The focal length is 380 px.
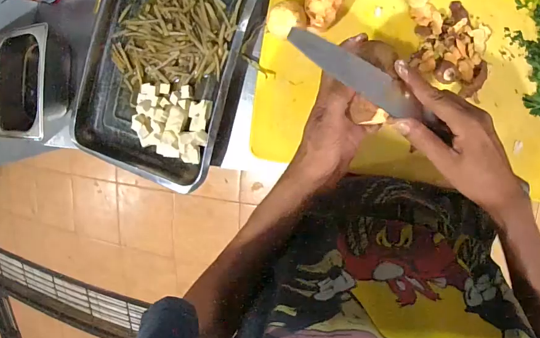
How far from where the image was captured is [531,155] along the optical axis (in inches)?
16.98

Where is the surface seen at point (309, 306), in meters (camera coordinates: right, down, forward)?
(0.027, 0.106, 0.279)

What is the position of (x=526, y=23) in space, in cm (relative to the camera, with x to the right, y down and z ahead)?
(33.5, -20.5, 39.9)

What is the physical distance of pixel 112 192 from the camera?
165.2 centimetres

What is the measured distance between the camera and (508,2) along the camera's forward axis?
401mm

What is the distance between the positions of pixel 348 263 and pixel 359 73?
16.8 centimetres

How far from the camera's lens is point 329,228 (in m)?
0.37

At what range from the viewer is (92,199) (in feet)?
5.33

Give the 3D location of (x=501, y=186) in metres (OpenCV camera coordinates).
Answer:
(0.208, 0.015, 0.296)

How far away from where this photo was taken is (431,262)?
0.32 m

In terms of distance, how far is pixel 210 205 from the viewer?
1.59 meters

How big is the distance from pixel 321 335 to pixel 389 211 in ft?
0.64

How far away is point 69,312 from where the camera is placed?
1948mm

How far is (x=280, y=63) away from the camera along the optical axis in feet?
1.61
